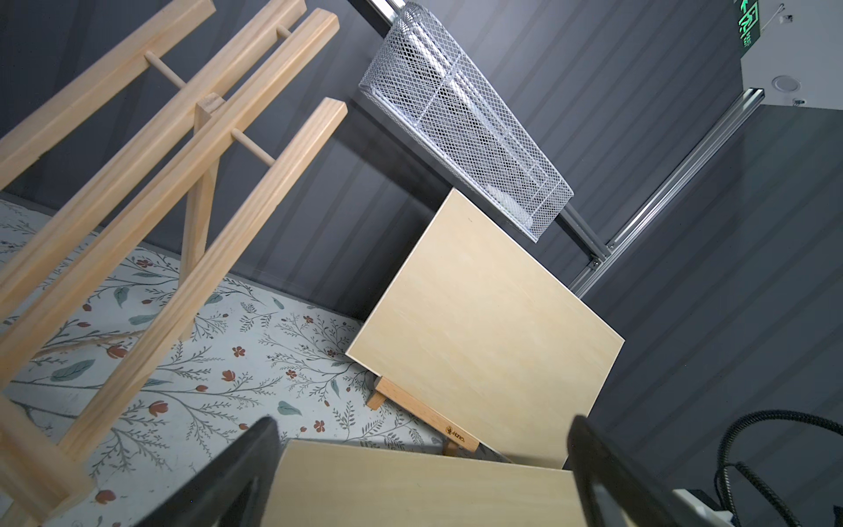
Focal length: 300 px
To line the gripper up with the board at (478, 333), it needs to move 3.8 inches to the right.
The approach-axis offset between the TCP and the board at (478, 333) is 12.9 inches.
